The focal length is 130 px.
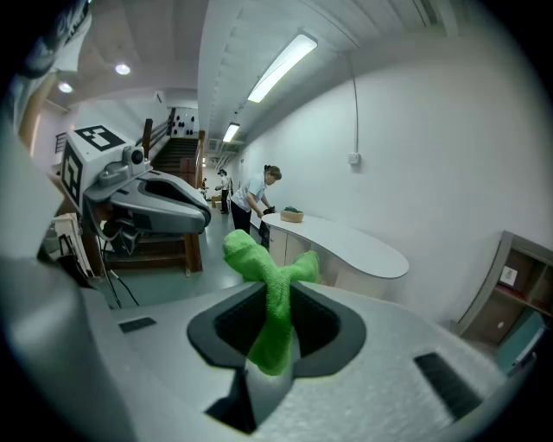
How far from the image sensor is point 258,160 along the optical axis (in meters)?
2.774

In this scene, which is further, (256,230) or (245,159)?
(245,159)

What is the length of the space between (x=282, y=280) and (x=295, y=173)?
171.5cm

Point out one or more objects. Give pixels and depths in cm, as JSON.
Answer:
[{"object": "cloth", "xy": [272, 293], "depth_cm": 10.1}, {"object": "white slab", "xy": [346, 243], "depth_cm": 72.5}]

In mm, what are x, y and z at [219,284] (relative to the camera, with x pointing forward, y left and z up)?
(1292, 659, -748)

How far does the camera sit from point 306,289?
0.295ft

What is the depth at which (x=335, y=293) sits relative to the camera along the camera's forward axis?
0.265 feet

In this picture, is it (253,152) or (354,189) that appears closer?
(354,189)

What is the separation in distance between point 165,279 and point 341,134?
242.6cm

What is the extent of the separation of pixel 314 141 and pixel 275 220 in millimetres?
1023

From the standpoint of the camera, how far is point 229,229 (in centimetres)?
300.2

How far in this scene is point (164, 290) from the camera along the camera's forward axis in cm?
100.2

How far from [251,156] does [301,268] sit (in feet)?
11.641

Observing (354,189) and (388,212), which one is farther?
(354,189)

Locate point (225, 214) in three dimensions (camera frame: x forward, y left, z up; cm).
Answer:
(431.6, 182.8, 11.6)

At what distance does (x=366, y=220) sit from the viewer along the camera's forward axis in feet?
3.012

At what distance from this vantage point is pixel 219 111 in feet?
7.195

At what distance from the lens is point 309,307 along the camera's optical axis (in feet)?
0.255
